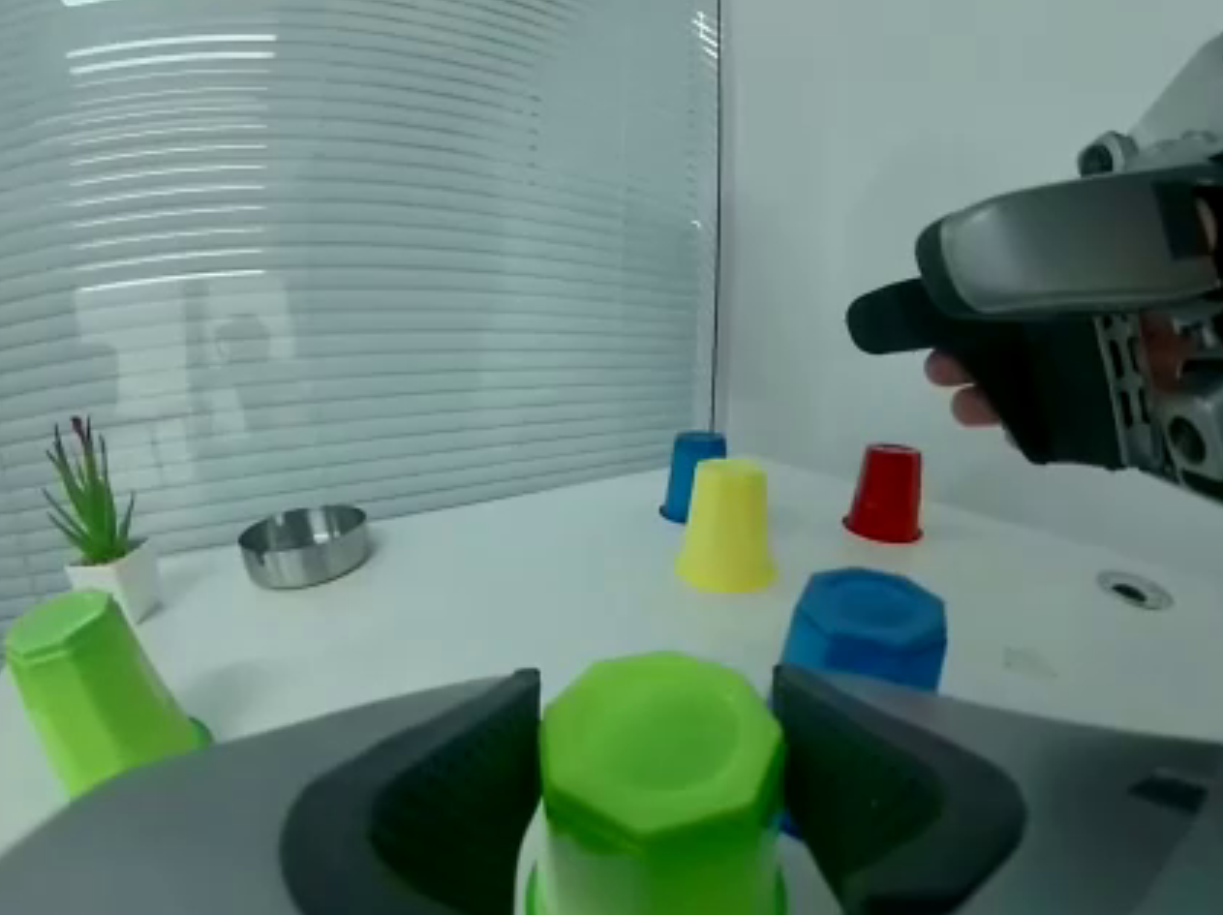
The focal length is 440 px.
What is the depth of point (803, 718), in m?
0.08
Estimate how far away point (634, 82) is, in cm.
51.3
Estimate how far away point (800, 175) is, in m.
0.55
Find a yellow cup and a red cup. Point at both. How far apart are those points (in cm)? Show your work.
Yellow cup: pixel (724, 553), depth ~ 28.0 cm
Red cup: pixel (887, 506), depth ~ 35.0 cm
Difference across the image ~ 15.7 cm
Depth difference = 35.0 - 28.0 = 7.0 cm
Distance = sqrt(difference across the image**2 + depth difference**2) = sqrt(15.7**2 + 7.0**2) = 17.2 cm
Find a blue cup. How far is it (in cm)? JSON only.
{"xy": [692, 445], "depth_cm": 38.8}
